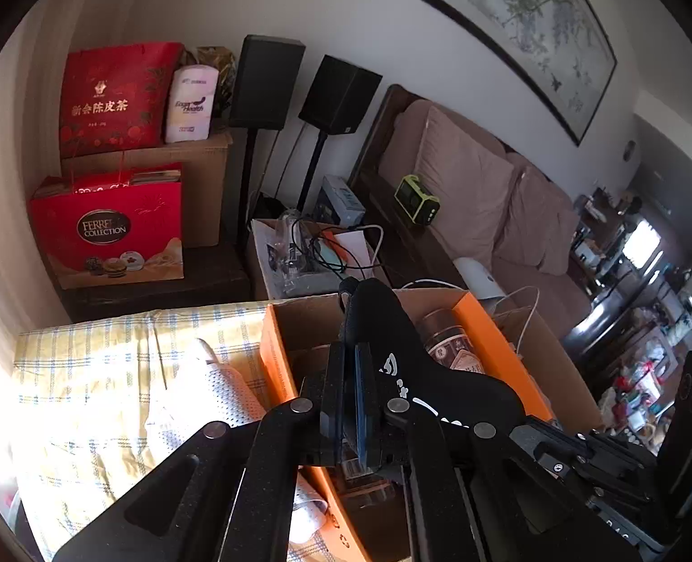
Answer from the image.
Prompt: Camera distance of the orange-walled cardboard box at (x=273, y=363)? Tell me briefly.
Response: I'd say 231 millimetres.

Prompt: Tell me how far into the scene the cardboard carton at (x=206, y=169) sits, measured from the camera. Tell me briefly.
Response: Its depth is about 476 millimetres.

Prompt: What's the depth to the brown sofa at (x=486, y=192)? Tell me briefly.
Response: Roughly 949 millimetres.

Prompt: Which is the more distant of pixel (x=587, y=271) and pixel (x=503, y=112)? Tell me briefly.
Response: Pixel (x=587, y=271) sits farther back.

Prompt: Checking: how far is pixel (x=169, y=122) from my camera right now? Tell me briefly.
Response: 402 millimetres from the camera.

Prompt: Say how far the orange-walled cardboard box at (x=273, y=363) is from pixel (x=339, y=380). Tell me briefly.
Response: I'd say 156 millimetres.

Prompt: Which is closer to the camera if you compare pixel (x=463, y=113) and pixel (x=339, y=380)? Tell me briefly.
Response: The nearer one is pixel (x=339, y=380).

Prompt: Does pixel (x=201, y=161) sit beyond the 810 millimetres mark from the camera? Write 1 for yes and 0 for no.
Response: 0

